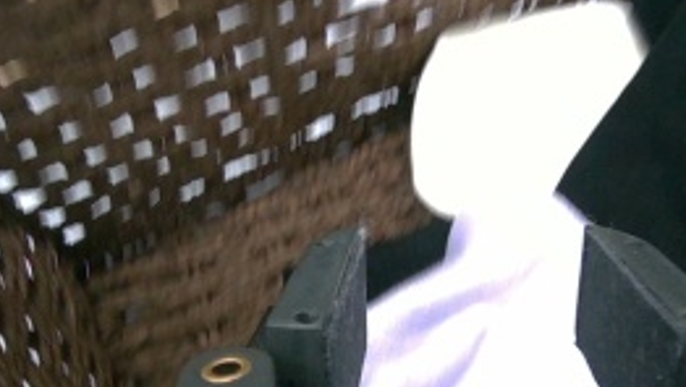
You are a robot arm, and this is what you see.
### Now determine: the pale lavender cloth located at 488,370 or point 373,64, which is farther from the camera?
point 373,64

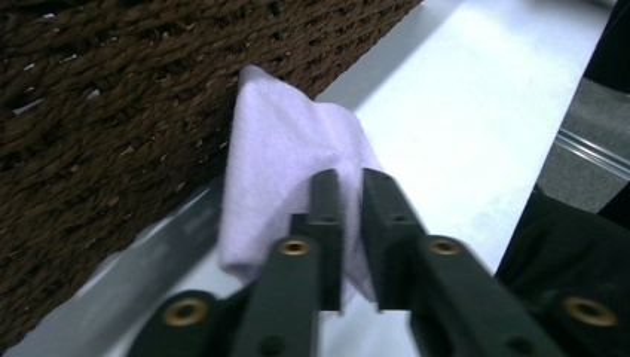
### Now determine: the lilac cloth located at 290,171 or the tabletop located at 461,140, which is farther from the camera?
tabletop

